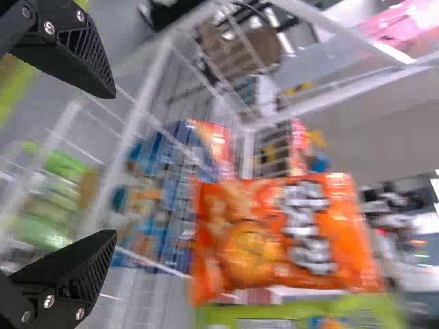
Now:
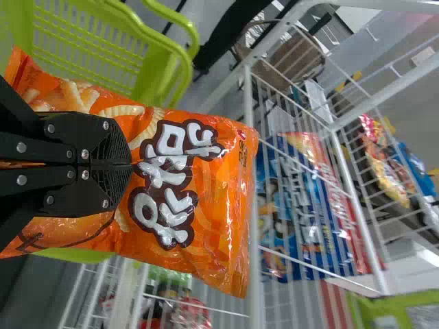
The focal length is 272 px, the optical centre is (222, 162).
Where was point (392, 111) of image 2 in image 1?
[326, 126]
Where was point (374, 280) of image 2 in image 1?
hidden
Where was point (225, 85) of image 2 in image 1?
[143, 50]
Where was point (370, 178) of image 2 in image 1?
hidden
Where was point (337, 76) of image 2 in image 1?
[289, 79]
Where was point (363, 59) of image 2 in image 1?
[316, 71]
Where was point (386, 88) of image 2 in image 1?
[304, 103]
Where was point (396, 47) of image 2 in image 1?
[345, 69]
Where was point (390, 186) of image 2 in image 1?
hidden
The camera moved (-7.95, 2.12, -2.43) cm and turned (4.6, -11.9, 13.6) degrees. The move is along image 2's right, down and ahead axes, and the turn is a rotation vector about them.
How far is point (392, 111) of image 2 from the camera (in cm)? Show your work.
Match in image 1: (326, 126)
Lens distortion: small
Corrected for the turn = (326, 126) rotated by (-4.6, 11.9, -13.6) degrees = (385, 113)
Disparity in x = 385 - 392 = -7 px, too small to triangulate
Depth ≈ 183.8 cm
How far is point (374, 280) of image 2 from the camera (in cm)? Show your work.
Match in image 1: hidden, so can't triangulate
Depth ≈ 39.3 cm
